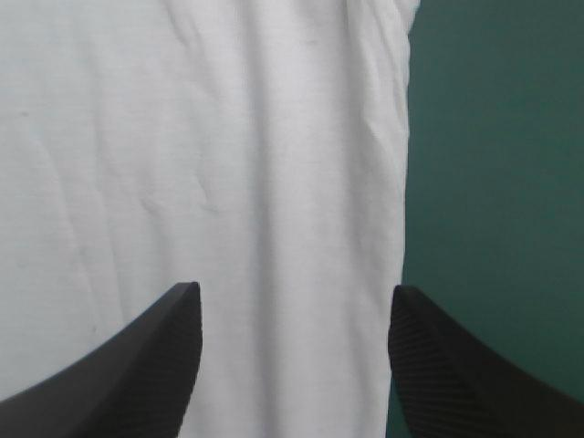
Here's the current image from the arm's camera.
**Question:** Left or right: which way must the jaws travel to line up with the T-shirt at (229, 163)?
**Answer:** left

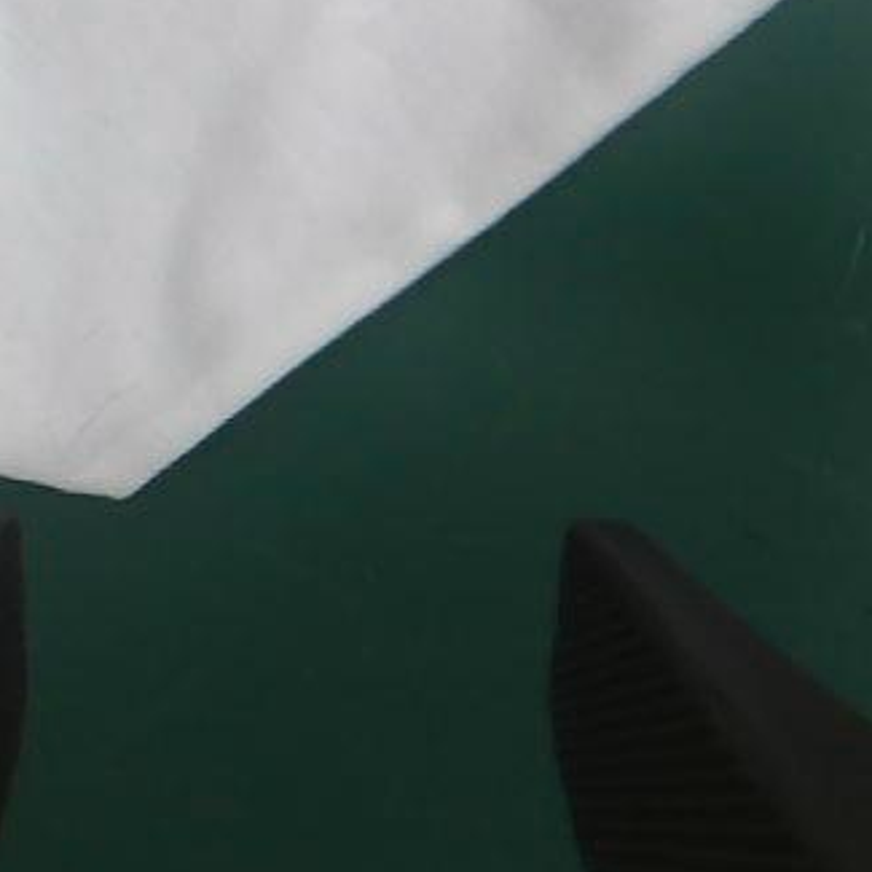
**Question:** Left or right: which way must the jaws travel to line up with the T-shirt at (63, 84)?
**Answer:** left

